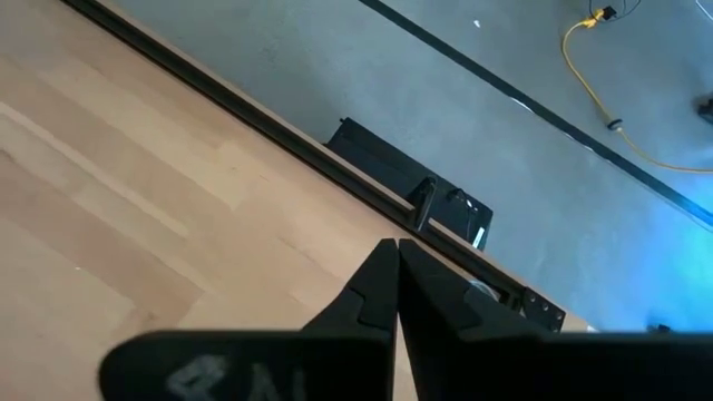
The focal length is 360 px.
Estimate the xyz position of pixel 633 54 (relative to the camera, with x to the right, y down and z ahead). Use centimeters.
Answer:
(162.4, -86.0, 210.5)

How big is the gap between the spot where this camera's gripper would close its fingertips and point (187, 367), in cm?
7.9

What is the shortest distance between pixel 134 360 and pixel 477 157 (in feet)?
5.489

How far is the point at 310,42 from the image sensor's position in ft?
5.233

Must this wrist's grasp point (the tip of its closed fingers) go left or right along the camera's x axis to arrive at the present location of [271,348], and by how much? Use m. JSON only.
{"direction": "left", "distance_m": 0.019}

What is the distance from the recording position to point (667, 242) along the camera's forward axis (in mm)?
1726

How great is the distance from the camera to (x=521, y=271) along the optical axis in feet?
4.828

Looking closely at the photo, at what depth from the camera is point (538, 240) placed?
1542mm

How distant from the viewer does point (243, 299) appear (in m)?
0.407

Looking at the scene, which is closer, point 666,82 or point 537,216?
point 537,216

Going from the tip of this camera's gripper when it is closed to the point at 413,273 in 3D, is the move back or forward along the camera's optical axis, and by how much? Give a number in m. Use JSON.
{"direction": "back", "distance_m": 0.027}

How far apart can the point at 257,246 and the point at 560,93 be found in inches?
76.81

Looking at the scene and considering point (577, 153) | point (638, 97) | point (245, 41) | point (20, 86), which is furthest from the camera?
point (638, 97)

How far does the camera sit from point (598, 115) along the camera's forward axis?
1877 mm

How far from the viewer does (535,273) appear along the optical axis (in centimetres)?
148.5

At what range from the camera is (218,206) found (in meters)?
0.434

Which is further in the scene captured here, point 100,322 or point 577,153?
point 577,153

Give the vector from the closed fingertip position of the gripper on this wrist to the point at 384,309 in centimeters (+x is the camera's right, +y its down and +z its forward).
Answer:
(-0.5, 0.1, -4.4)

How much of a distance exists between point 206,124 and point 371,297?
1.495 ft

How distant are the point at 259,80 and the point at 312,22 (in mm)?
411

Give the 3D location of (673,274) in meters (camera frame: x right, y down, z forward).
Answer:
(1.478, 0.347, 1.673)

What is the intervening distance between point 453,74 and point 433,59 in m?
0.119

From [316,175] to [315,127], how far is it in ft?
3.351

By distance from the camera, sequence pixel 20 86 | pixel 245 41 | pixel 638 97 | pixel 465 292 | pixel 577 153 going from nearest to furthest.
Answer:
1. pixel 465 292
2. pixel 20 86
3. pixel 245 41
4. pixel 577 153
5. pixel 638 97

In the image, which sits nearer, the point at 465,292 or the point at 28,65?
the point at 465,292

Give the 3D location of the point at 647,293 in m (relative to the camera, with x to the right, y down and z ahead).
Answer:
(1.302, 0.417, 1.603)

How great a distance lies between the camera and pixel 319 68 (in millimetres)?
1559
